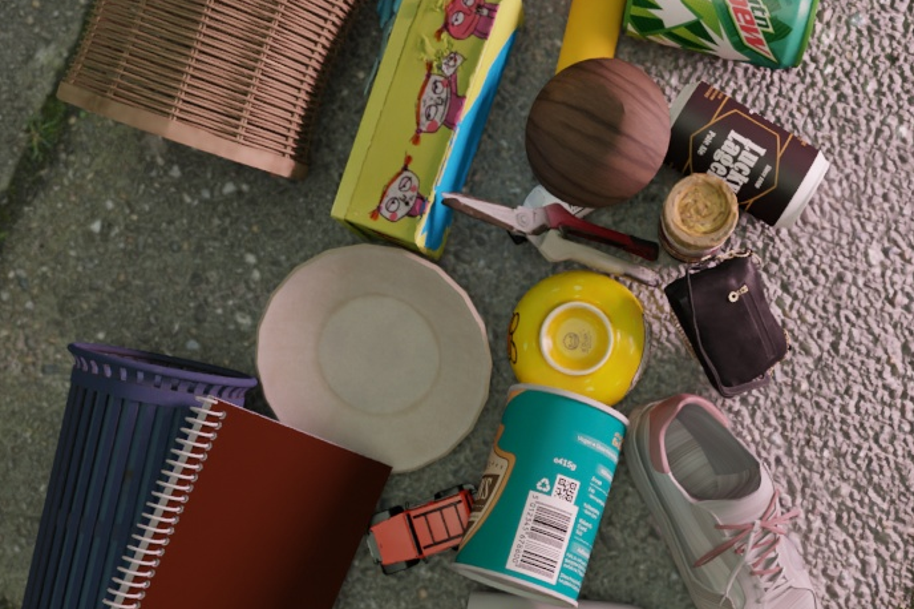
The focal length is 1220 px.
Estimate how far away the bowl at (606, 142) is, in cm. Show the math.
Edge pixels: (598, 57), (598, 208)
Real span: about 11.6 cm
Apparent span = 208 - 57 = 151 px
Distance = focal length * real span / apparent span = 1220 * 11.6 / 151 = 93.7 cm
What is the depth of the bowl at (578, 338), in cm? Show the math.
Edge pixels: (506, 336), (648, 336)
Real span: about 11.2 cm
Apparent span = 648 - 506 = 142 px
Distance = focal length * real span / apparent span = 1220 * 11.2 / 142 = 96.2 cm
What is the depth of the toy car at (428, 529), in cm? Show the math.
Edge pixels: (371, 544), (473, 507)
Real span: about 8.6 cm
Apparent span = sqrt((473 - 371)^2 + (544 - 507)^2) = 109 px
Distance = focal length * real span / apparent span = 1220 * 8.6 / 109 = 96.3 cm
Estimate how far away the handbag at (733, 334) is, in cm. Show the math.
Edge pixels: (706, 266), (756, 387)
Real span: about 10.2 cm
Apparent span = sqrt((756 - 706)^2 + (387 - 266)^2) = 131 px
Distance = focal length * real span / apparent span = 1220 * 10.2 / 131 = 95.0 cm
